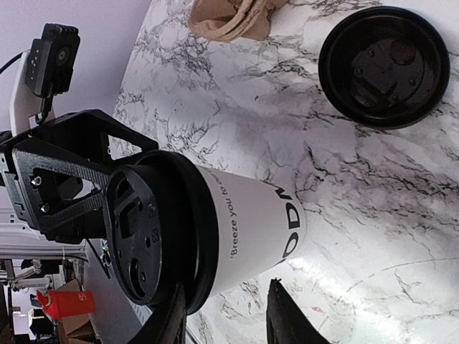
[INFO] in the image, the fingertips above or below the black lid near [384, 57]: below
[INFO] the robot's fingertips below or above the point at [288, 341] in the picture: above
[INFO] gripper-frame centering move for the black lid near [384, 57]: right 0.112m; up 0.099m
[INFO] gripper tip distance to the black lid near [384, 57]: 0.177m
